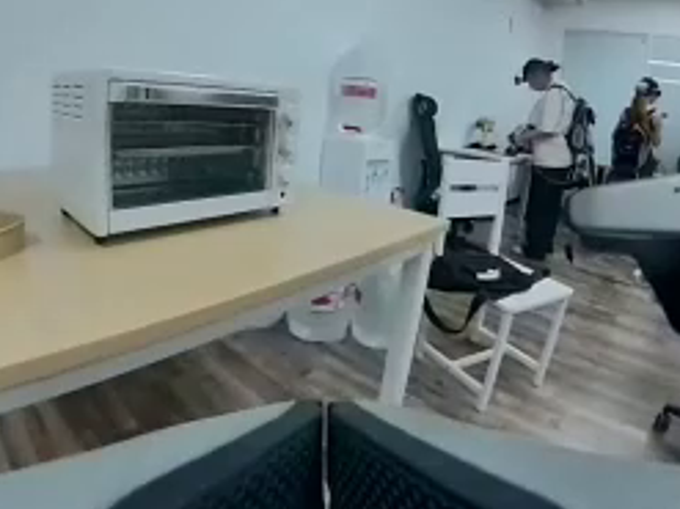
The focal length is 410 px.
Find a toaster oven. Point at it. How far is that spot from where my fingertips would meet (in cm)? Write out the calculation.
Where the fingertips would meet: pixel (352, 393), depth ≈ 11.0 cm
Toaster oven: pixel (172, 152), depth ≈ 68.4 cm
Forward = object depth - fingertip depth = 68.4 - 11.0 = 57.4 cm
Right of the fingertips ≈ -26.7 cm
Down from the fingertips ≈ -13.9 cm
Total distance = √(forward² + right² + down²) = √(57.4² + (-26.7)² + (-13.9)²) = 64.8 cm
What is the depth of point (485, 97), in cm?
385.0
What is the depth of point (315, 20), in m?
2.051
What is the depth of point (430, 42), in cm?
291.6
